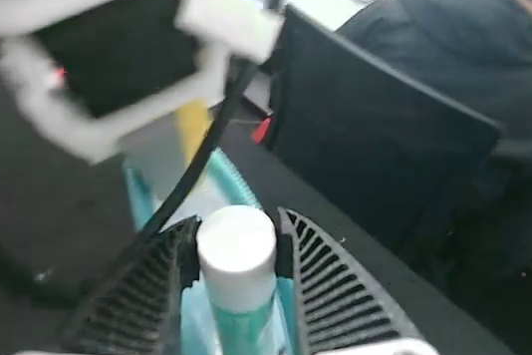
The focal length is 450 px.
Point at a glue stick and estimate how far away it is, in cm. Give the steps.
Location: (236, 236)
Edges: (206, 288), (274, 288)
Size in the image = 274 - 206 = 68 px
Actual size ≈ 1.9 cm
Distance = focal length × actual size / size in the image = 450 × 1.9 / 68 = 12.6 cm
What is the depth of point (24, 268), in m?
0.294
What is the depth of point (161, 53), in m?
0.107
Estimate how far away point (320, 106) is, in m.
0.774
